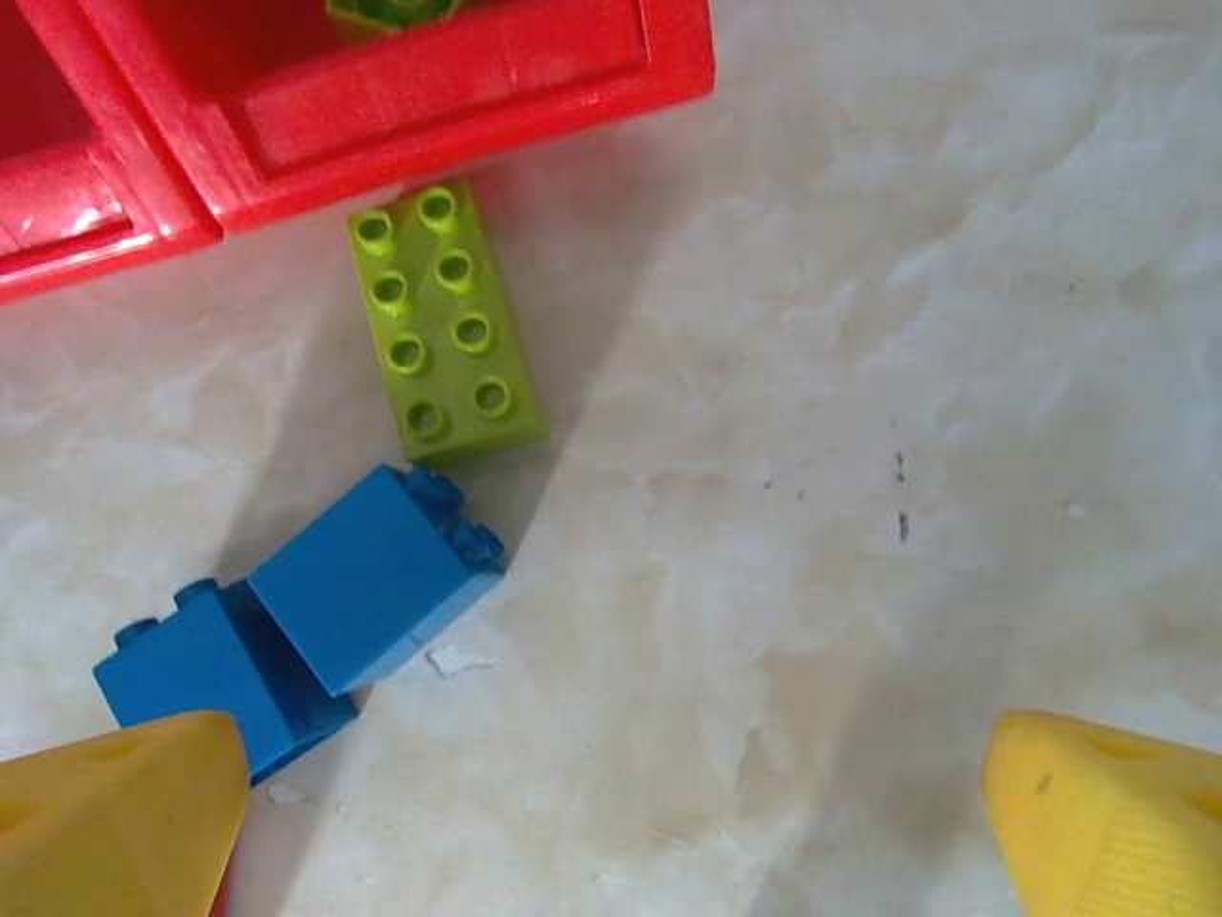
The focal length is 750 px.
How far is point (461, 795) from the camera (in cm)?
17.9
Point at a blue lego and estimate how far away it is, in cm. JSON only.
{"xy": [218, 654], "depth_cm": 15.7}
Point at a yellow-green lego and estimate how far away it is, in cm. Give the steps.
Position in the image: (451, 358)
Opposite edges: (407, 200), (479, 455)
Span in pixels = √((479 - 407)² + (455 - 200)²) = 265 px
True span ≈ 6.5 cm
Distance from the camera = focal length × true span / span in pixels = 750 × 6.5 / 265 = 18.4 cm
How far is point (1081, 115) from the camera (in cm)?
19.1
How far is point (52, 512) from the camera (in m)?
0.198
